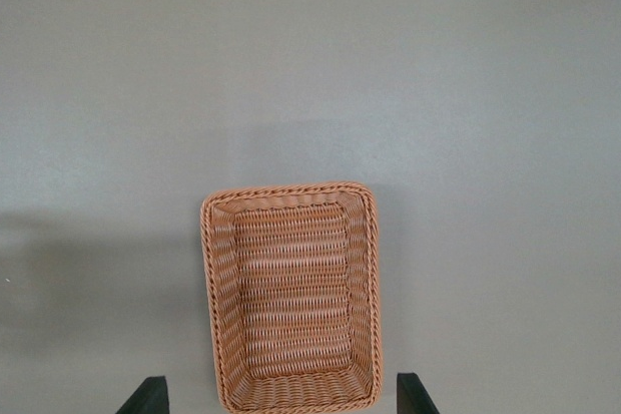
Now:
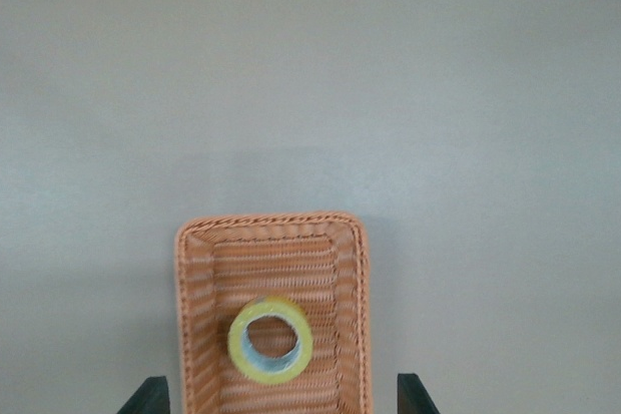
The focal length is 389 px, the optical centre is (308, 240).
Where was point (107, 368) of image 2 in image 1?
[143, 327]
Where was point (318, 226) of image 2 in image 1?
[330, 195]
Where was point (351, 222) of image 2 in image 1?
[360, 190]
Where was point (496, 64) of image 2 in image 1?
[501, 32]
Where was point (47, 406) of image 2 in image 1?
[93, 361]
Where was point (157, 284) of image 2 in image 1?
[184, 251]
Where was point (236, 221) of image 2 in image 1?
[255, 192]
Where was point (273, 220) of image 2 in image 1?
[289, 190]
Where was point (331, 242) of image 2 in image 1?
[342, 209]
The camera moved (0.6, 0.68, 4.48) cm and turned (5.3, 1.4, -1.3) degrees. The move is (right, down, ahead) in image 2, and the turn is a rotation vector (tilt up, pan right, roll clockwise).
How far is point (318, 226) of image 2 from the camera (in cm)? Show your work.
Same point in image 1: (330, 195)
Lens distortion: small
Corrected for the turn = (330, 195) rotated by (-5.3, -1.4, 1.3) degrees = (321, 232)
Parallax in y = 232 - 226 = 6 px, too small to triangulate
Depth ~ 52.2 cm
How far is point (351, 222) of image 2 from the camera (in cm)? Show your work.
Same point in image 1: (360, 190)
Lens distortion: small
Corrected for the turn = (360, 190) rotated by (-5.3, -1.4, 1.3) degrees = (351, 227)
Parallax in y = 227 - 222 = 5 px, too small to triangulate
Depth ~ 49.2 cm
